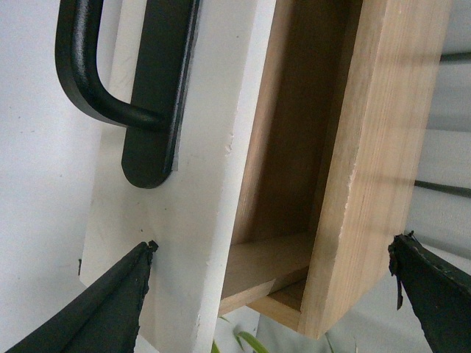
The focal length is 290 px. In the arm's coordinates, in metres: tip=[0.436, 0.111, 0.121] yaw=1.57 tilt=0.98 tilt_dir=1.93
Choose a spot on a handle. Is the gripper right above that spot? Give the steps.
Handle: at (159, 91)
Going straight down, the gripper lands at: (27, 171)
Offset right in the image ≈ -0.009 m (measured in the arm's xy plane; from this camera angle, the point appears right of the landing spot)
Offset up in the image ≈ 0.051 m
Image right, in the arm's axes = (cos(yaw), sin(yaw)) = (cos(1.57), sin(1.57)) = (0.001, 1.000)
Image up, in the arm's axes = (-sin(yaw), cos(yaw)) = (-1.000, 0.001)
Move = offset right * image right + offset up * image up = -0.009 * (0.001, 1.000) + 0.051 * (-1.000, 0.001) = (-0.051, -0.009) m
New position = tip + move = (0.436, 0.111) + (-0.051, -0.009) = (0.385, 0.102) m
Length of the move = sqrt((-0.051)^2 + (-0.009)^2) = 0.052 m
Lined up (within 0.02 m)? 0.052 >= 0.02, so no
